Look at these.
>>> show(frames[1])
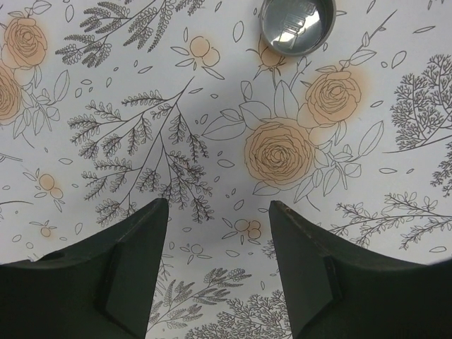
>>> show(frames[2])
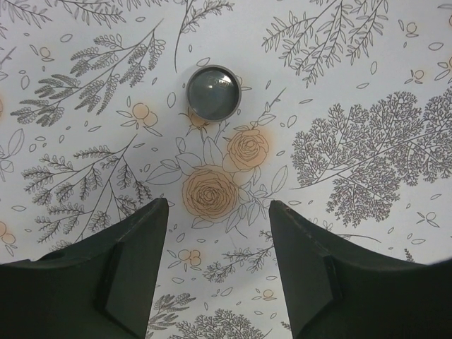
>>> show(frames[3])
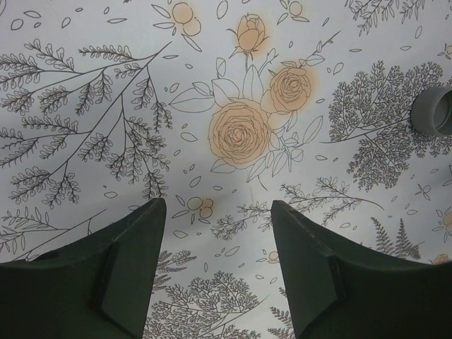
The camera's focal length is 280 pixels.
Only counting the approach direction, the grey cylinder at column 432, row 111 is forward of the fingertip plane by 2.4 inches.
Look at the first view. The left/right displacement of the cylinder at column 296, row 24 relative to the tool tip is 1.4 inches right.
